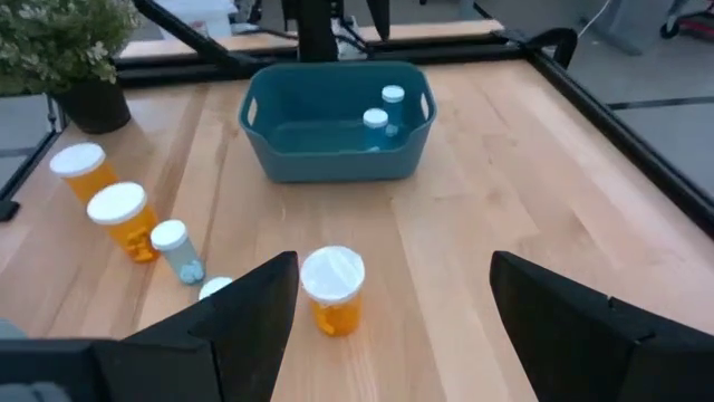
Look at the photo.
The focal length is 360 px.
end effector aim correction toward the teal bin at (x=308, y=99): 8 centimeters to the left, 2 centimeters up
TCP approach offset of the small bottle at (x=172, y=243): 15 centimeters
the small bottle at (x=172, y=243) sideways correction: 16 centimeters to the left
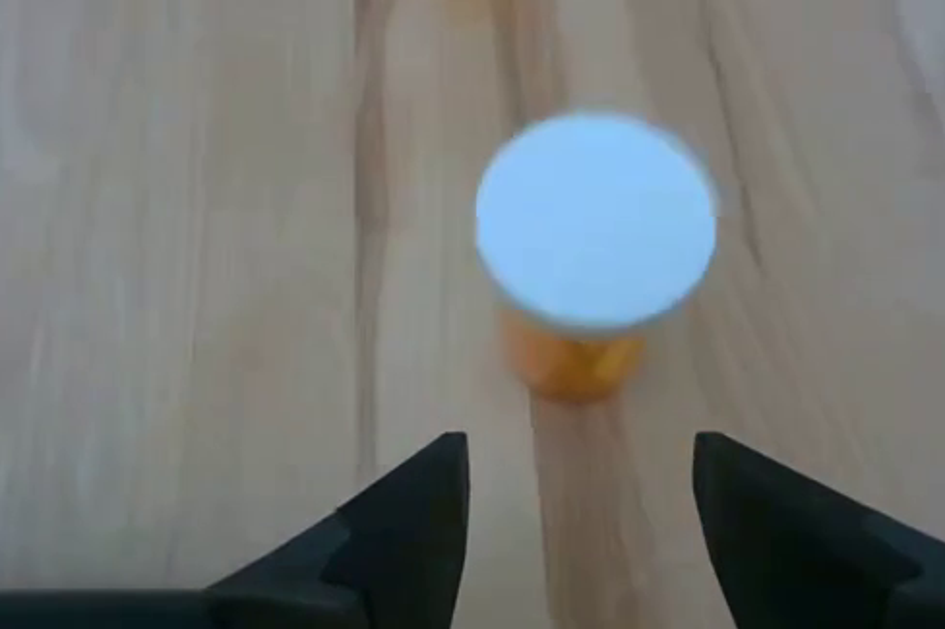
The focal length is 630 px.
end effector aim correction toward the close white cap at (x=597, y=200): 0 centimeters to the right, 4 centimeters up
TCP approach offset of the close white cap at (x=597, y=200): 2 centimeters
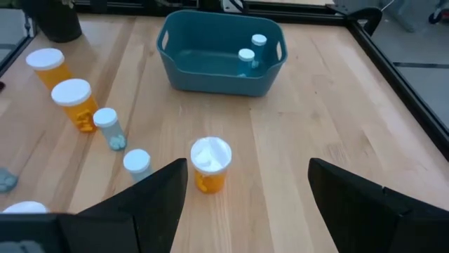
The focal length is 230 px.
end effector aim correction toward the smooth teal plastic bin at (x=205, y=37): 5 centimeters to the left, 6 centimeters up
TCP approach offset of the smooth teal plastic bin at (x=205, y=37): 38 centimeters
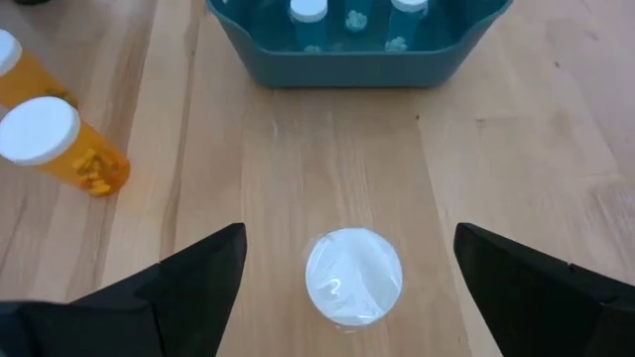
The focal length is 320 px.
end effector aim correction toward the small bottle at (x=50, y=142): 17 centimeters to the left, 1 centimeter up
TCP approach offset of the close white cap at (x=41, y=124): 9 centimeters
